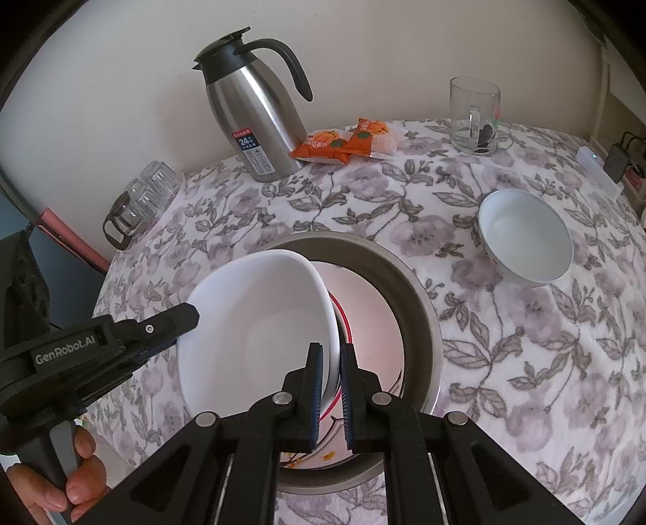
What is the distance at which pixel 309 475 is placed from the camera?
0.468 feet

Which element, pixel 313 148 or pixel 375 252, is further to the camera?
pixel 313 148

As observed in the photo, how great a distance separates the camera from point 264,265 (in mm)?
145

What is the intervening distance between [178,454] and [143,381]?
37.8 cm

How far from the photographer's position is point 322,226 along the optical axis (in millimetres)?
320

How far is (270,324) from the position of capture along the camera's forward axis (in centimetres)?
16.3

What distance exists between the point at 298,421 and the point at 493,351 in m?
0.207

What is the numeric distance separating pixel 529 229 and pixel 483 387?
18.3 cm

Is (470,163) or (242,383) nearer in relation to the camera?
(242,383)

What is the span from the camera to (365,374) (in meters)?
0.095

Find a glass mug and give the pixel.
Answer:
(474, 117)

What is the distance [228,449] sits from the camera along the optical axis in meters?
0.060

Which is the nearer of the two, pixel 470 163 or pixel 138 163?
pixel 470 163

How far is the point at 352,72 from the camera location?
340 mm

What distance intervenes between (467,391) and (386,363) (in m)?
0.093

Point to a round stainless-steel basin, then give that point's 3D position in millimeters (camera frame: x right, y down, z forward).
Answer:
(423, 319), at (71, 26, 174)

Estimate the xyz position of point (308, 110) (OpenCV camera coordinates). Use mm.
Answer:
(-41, -363, 423)

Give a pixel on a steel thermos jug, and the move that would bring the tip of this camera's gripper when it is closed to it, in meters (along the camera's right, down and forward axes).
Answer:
(259, 121), offset (-0.104, -0.280, 0.174)

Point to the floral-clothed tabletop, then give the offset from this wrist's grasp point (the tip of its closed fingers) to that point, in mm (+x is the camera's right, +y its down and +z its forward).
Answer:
[524, 364], offset (189, 40, 45)

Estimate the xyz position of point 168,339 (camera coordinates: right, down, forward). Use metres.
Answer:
(-0.097, 0.034, 0.126)

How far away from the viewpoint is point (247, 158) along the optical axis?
36.4cm
